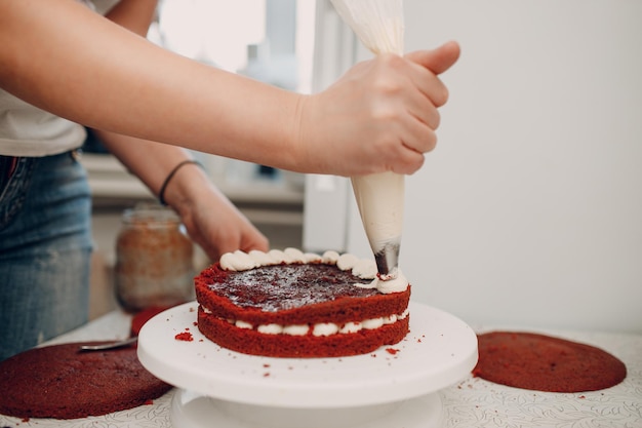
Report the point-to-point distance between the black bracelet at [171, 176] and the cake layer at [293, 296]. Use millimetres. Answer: Around 316 millimetres.
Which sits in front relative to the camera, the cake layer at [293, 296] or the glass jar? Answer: The cake layer.
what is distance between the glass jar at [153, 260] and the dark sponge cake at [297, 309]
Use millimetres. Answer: Around 429 millimetres.
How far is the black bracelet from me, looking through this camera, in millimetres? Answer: Around 960 millimetres.
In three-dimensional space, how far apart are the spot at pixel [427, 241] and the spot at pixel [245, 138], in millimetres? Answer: Around 426 millimetres.
